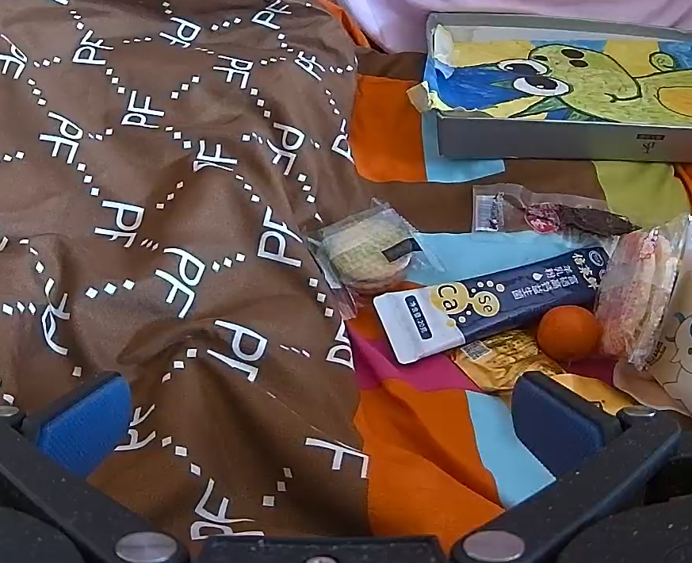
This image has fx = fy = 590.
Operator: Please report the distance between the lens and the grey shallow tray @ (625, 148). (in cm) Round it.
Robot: Looking through the camera, the grey shallow tray @ (625, 148) is about 41cm away.
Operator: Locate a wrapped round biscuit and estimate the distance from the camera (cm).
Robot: (367, 249), 35cm
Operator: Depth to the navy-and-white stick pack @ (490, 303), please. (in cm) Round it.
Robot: The estimated depth of the navy-and-white stick pack @ (490, 303) from the camera is 34cm.
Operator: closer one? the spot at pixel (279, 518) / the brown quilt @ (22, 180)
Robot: Out of the spot at pixel (279, 518) and the brown quilt @ (22, 180), closest to the camera is the spot at pixel (279, 518).
